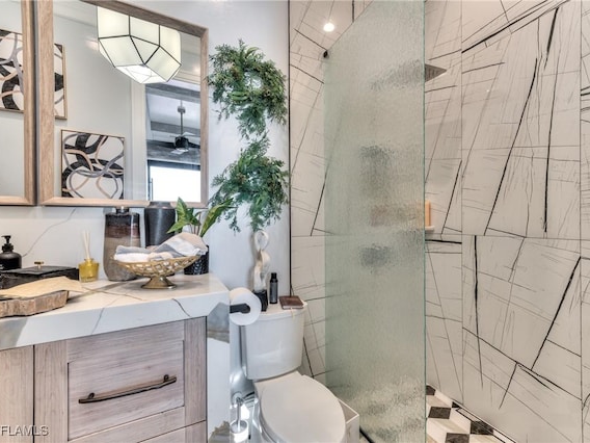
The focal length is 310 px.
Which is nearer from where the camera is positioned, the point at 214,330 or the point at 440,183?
the point at 214,330

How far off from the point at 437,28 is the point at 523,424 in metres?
2.29

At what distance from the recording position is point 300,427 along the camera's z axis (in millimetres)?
1136

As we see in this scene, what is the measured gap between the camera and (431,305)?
199cm

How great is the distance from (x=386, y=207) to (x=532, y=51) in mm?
1031

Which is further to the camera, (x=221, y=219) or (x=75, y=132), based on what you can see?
(x=221, y=219)

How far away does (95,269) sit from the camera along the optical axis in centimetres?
124

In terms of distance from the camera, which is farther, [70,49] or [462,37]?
[462,37]

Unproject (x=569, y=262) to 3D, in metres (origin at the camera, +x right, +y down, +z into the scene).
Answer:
(1.18, 0.18, 1.26)

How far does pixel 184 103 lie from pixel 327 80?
0.86 metres

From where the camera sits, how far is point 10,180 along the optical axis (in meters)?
1.20

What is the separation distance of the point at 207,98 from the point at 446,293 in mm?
1803

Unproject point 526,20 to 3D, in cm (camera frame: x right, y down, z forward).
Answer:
(111, -96, 141)

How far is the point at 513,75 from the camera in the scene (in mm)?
1470

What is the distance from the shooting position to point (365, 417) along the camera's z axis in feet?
5.08

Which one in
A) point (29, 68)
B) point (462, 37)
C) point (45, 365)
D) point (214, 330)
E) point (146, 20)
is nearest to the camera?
point (45, 365)

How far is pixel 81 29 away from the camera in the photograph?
133cm

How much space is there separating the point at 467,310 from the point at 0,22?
2.51 meters

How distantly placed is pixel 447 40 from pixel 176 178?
5.92 feet

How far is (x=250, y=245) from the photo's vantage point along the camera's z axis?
174 cm

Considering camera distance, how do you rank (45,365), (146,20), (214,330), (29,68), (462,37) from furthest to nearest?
(462,37) → (146,20) → (29,68) → (214,330) → (45,365)

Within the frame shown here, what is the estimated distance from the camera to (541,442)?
4.47 ft

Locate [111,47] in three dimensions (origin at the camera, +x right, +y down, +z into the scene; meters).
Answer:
(-0.80, -0.76, 1.38)
